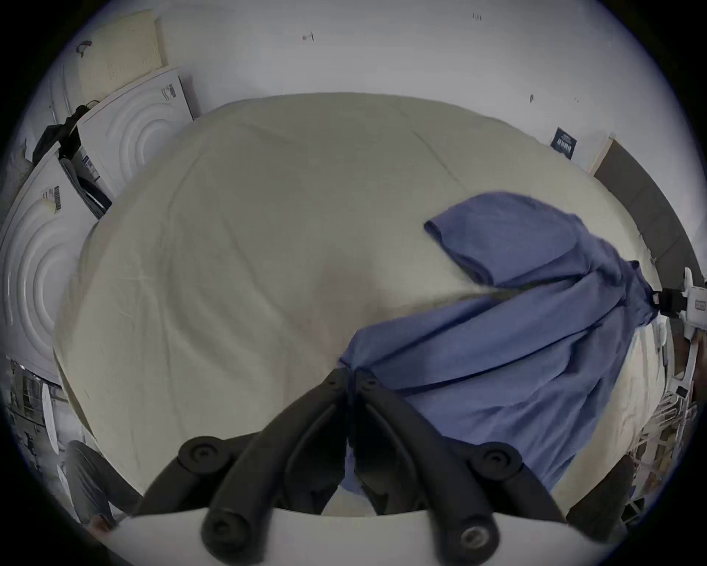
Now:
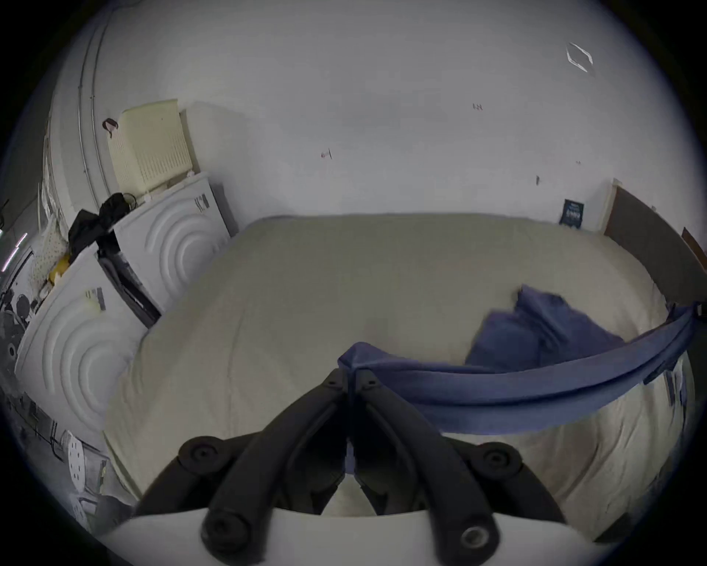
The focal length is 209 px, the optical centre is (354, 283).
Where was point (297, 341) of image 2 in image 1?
[254, 160]
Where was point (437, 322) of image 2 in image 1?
[419, 148]
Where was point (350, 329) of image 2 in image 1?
[318, 145]
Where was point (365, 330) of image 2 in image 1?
[335, 145]
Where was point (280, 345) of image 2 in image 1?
[233, 167]
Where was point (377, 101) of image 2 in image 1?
out of view
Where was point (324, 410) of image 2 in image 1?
on the gripper
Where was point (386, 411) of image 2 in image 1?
on the gripper
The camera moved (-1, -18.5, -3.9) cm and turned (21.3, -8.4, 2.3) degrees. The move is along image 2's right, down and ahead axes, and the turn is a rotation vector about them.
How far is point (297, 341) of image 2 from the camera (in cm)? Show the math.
Same point in image 1: (254, 160)
Lens distortion: too large to triangulate
Depth by eye ≈ 38.1 cm
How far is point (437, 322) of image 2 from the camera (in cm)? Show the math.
Same point in image 1: (419, 148)
Lens distortion: too large to triangulate
Depth by eye ≈ 37.3 cm
